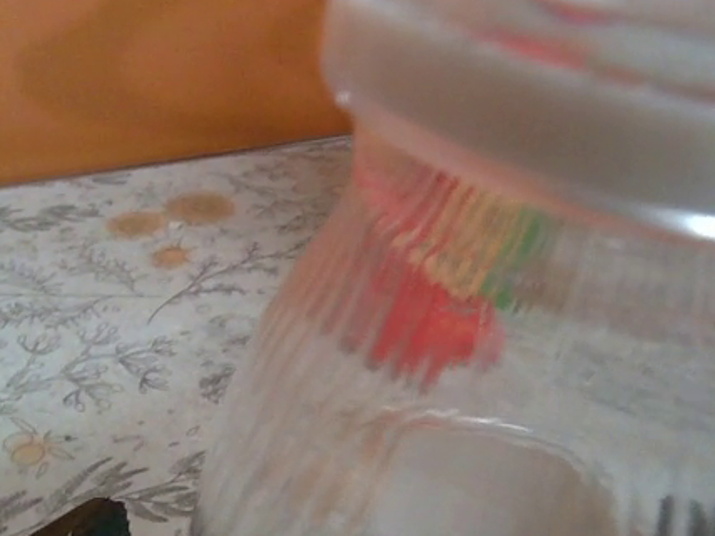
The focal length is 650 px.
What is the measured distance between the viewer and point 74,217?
0.37 m

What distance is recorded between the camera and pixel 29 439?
23.9cm

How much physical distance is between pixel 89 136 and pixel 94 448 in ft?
0.90

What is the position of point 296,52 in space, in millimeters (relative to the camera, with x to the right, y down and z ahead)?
(-46, -162, 505)

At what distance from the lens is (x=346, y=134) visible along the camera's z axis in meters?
0.57

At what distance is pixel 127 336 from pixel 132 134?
0.22 m

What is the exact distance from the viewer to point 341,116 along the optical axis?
55.5 cm

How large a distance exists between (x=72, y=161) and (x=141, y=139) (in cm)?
4.8

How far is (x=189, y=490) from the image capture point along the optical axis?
0.747 feet

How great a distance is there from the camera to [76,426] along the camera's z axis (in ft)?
0.81

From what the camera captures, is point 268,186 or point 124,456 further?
point 268,186

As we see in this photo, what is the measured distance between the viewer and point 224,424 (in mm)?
251

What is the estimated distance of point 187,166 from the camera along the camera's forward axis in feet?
1.44

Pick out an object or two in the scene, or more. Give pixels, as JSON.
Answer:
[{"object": "clear bottle", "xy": [520, 460]}]

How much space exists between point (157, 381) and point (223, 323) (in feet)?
0.15

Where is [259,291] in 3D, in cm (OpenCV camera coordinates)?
(-4.9, 1.2, 33.1)

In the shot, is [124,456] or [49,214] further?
[49,214]

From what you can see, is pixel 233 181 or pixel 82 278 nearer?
pixel 82 278
